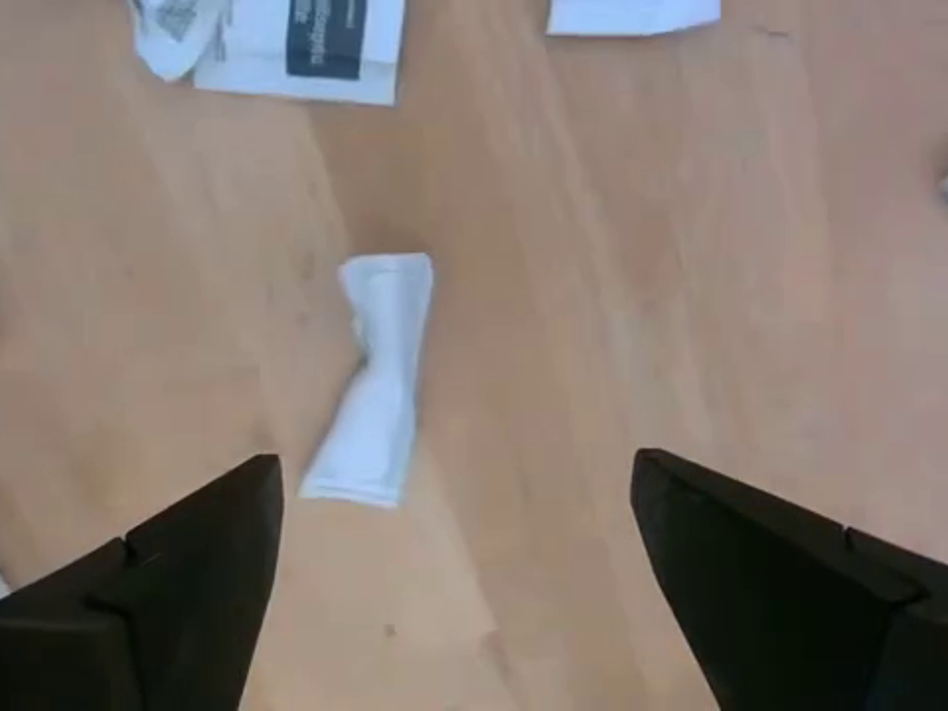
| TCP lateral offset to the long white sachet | 1.7 centimetres to the left |
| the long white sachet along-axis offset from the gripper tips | 9.2 centimetres |
